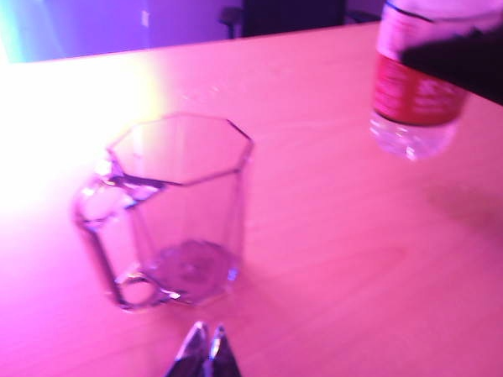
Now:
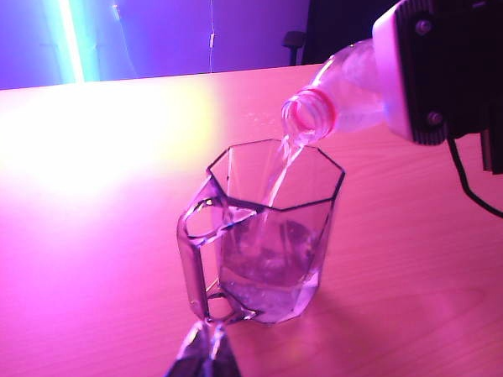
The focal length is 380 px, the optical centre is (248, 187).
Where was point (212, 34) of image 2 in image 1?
[146, 12]
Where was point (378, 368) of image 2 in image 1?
[302, 334]
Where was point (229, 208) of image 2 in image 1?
[129, 187]
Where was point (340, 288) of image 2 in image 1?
[267, 260]
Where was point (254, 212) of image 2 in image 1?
[157, 189]
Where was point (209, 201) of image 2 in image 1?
[111, 182]
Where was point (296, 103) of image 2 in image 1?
moved
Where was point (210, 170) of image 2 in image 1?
[112, 149]
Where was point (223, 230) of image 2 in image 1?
[127, 210]
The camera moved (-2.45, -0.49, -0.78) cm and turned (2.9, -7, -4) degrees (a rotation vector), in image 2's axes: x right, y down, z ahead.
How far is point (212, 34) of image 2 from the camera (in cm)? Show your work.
Match in image 1: (146, 12)
Lens distortion: small
Without the rotation = (146, 12) rotated by (-2.9, 7, 4) degrees = (207, 34)
Shift in x = 207 - 212 = -5 px, too small to triangulate
Depth by eye: about 180.9 cm
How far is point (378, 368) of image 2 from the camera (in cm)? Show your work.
Match in image 1: (302, 334)
Lens distortion: small
Without the rotation = (302, 334) rotated by (-2.9, 7, 4) degrees = (340, 366)
Shift in x = 340 - 378 = -38 px
Pixels from centre = 340 - 248 = 92 px
Depth = (focal length * move right - pixels from centre * move ahead) / shift = (380 * (-2.45) - 92 * (-0.78)) / (-38) = (-931 - (-71.76)) / (-38) = -859.24 / (-38) = 22.6 cm
